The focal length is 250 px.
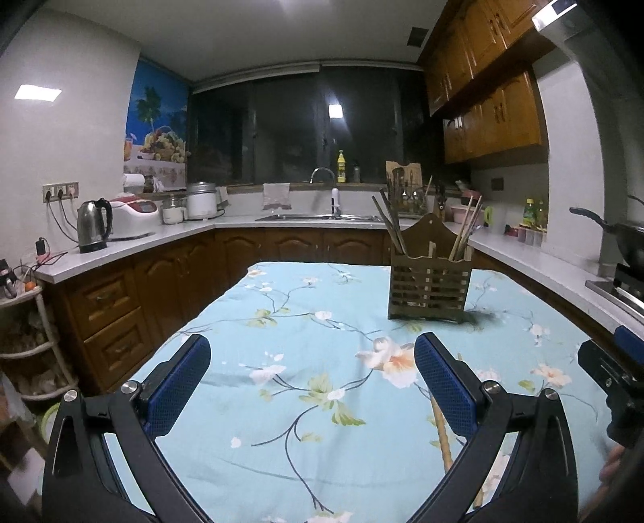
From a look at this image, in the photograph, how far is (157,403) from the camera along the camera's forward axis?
60mm

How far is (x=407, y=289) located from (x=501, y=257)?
0.57 metres

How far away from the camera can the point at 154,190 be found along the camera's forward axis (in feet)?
5.11

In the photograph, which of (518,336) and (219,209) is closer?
(518,336)

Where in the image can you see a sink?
[322,217]

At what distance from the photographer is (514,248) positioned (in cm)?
74.4

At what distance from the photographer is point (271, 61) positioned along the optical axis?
1686 mm

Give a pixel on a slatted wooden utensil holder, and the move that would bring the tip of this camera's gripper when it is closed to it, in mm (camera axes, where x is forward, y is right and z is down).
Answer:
[430, 282], offset (250, 200, -5)

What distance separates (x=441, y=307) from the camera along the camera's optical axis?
1.262 feet

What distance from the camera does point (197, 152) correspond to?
2.11 m

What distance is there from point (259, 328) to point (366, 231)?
111.3 centimetres

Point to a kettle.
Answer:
(93, 225)

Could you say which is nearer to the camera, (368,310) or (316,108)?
(368,310)

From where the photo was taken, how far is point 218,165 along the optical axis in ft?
6.94

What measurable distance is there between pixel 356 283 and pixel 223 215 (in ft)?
5.77

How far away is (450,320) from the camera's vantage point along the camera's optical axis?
38.7 cm

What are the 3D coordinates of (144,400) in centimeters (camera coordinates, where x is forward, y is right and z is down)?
(5.7, -5.2, 4.3)

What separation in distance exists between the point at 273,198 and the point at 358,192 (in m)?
0.68

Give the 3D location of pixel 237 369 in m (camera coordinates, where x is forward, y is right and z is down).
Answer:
(0.281, -0.090, 0.131)

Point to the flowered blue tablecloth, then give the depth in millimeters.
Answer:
(306,342), 348 millimeters

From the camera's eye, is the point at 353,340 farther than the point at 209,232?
No
